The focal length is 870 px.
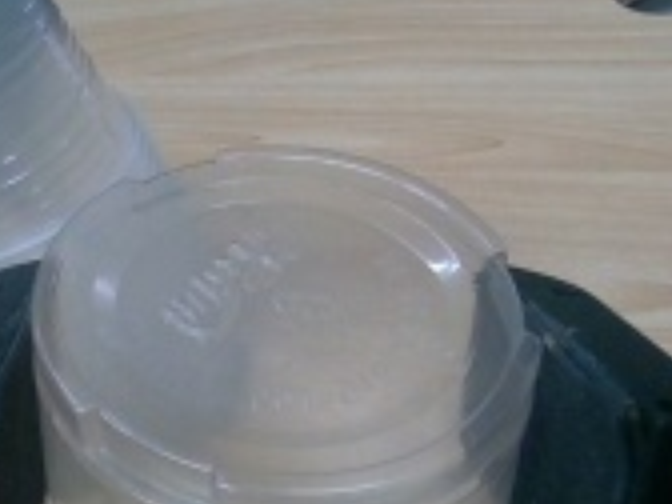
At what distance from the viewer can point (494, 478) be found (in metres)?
0.086

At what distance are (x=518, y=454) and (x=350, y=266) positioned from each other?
0.084ft

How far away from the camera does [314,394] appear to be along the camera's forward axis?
0.272 feet

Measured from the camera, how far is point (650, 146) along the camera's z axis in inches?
12.07

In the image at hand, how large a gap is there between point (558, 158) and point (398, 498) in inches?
9.84

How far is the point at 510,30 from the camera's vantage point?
0.377m

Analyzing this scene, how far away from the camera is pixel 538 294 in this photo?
0.098 m

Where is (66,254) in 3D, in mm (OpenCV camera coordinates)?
(-29, 0, 90)

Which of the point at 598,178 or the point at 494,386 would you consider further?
the point at 598,178

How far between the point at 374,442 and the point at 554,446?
0.77 inches

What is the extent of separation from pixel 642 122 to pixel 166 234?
25.4cm

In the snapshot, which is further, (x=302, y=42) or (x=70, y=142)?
(x=302, y=42)

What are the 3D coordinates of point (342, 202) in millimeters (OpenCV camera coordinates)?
(0, -6, 105)

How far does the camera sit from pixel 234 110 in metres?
0.389

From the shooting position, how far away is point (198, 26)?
456mm

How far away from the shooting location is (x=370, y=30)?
406 millimetres

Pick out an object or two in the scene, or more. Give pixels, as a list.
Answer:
- single clear plastic cup (274, 414)

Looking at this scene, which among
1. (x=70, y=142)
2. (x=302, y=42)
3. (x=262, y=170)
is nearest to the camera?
(x=262, y=170)
